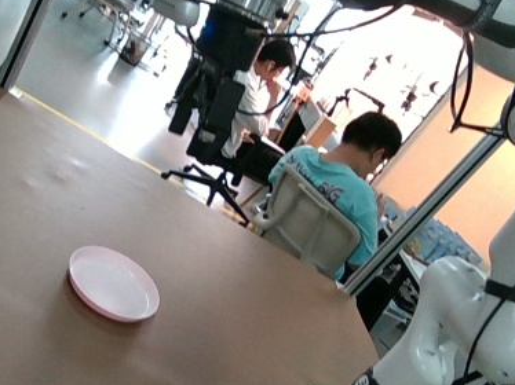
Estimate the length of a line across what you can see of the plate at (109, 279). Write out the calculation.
Physical span ≈ 18.7 cm
Edges: (72, 257), (154, 312)
Span in the image = sqrt((154 - 72)^2 + (312 - 257)^2) = 99 px
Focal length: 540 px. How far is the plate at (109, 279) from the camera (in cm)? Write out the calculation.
Depth = focal length * physical span / span in the image = 540 * 18.7 / 99 = 102.0 cm
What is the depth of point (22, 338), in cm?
79.7
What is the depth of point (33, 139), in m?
1.331
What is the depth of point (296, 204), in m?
2.166
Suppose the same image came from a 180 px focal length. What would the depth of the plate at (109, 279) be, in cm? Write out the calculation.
Depth = focal length * physical span / span in the image = 180 * 18.7 / 99 = 34.0 cm
